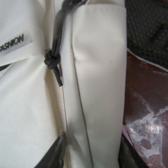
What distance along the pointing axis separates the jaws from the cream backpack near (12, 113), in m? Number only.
0.020

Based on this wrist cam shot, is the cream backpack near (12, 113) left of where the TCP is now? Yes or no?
yes

